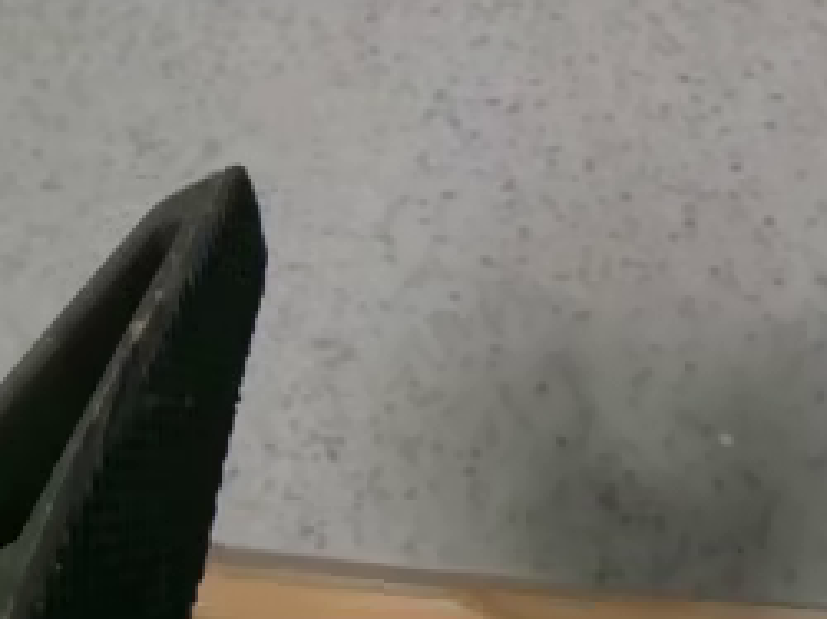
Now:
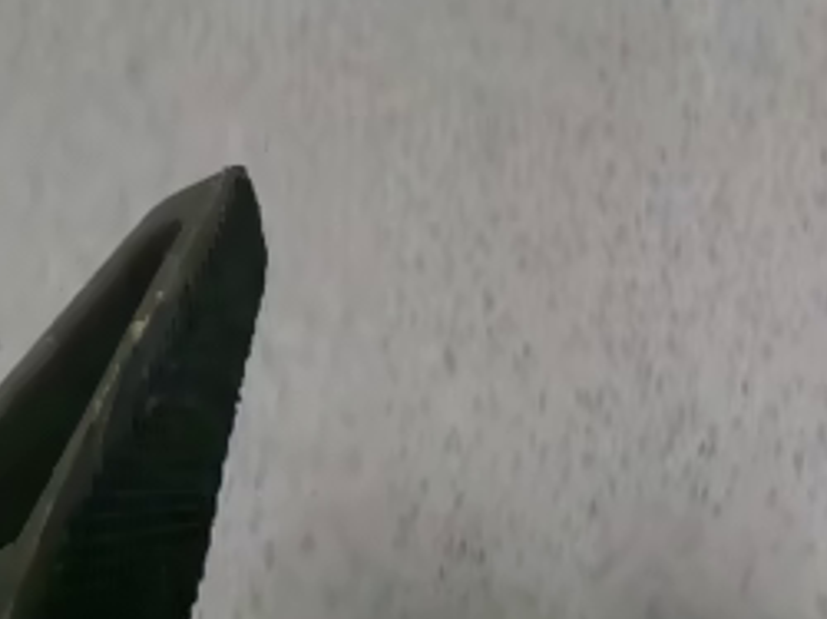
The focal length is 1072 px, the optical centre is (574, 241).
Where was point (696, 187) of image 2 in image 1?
out of view
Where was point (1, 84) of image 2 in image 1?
out of view
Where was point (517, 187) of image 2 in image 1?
[774, 37]
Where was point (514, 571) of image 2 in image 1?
[737, 446]
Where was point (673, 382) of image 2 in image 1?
out of view
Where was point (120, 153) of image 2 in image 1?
out of view
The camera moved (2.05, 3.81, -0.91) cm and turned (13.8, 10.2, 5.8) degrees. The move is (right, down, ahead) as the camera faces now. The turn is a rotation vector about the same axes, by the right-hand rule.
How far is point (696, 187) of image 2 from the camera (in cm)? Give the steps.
Match in image 1: out of view, so can't triangulate
Estimated depth ≈ 39.5 cm
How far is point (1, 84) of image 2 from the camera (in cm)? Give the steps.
Match in image 1: out of view, so can't triangulate
Estimated depth ≈ 46.7 cm
